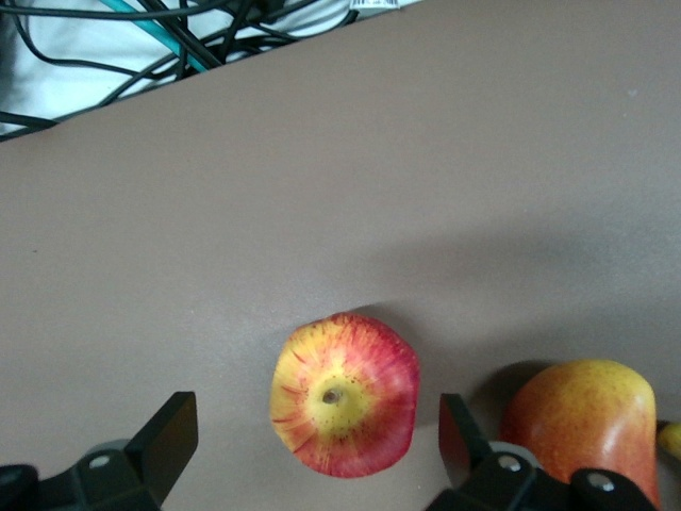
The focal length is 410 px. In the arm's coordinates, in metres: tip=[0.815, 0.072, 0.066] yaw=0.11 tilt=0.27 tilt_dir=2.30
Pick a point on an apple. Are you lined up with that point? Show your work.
Apple: at (343, 396)
Going straight down, the gripper lands at: (321, 412)
Error right in the image ≈ 0.009 m
Error up in the image ≈ 0.006 m
Image right, in the arm's axes = (cos(yaw), sin(yaw)) = (cos(0.11), sin(0.11)) = (0.994, 0.110)
Image up, in the arm's axes = (-sin(yaw), cos(yaw)) = (-0.110, 0.994)
Move = error right × image right + error up × image up = 0.009 × (0.994, 0.110) + 0.006 × (-0.110, 0.994) = (0.008, 0.007) m
Goal = tip + move = (0.815, 0.072) + (0.008, 0.007) = (0.823, 0.079) m
Length of the move = √(0.008² + 0.007²) = 0.011 m
Lined up (within 0.02 m)? 0.011 < 0.02, so yes
